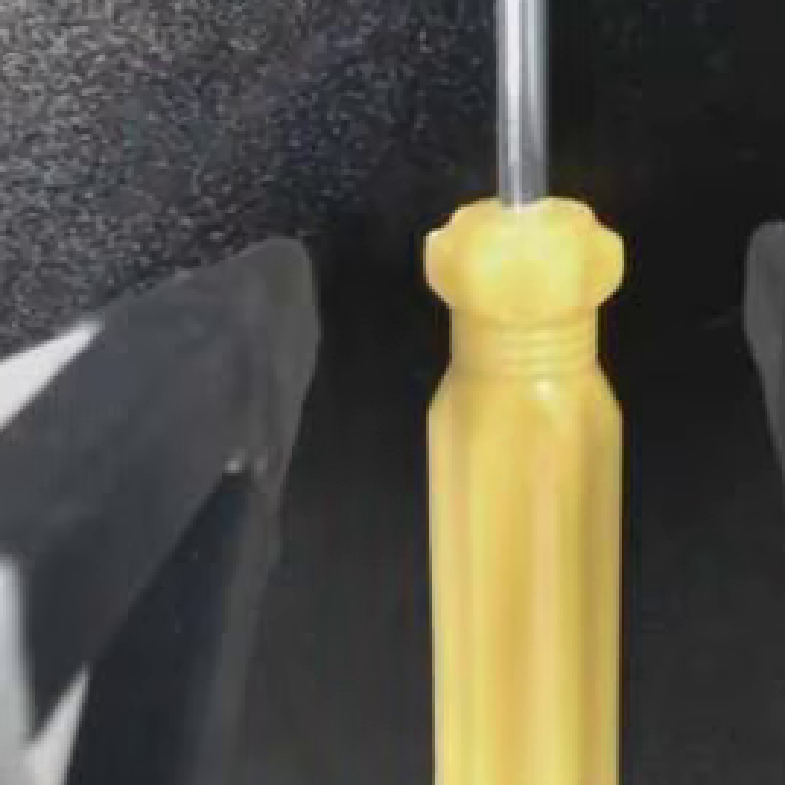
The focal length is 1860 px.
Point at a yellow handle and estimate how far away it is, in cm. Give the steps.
Position in the image: (523, 412)
Endpoints: (433, 539), (620, 539)
Apparent span = 620 − 433 = 187 px
Real span ≈ 1.6 cm
Depth = focal length × real span / apparent span = 1860 × 1.6 / 187 = 15.9 cm
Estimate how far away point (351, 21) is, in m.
0.17
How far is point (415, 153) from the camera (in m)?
0.17
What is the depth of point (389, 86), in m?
0.17
